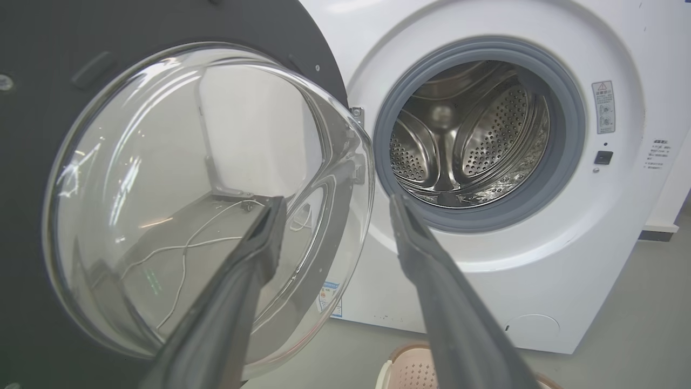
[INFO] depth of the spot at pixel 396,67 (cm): 43.4
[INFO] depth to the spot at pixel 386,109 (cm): 46.3
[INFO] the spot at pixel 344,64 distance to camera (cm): 43.3
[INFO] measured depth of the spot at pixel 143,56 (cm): 17.8
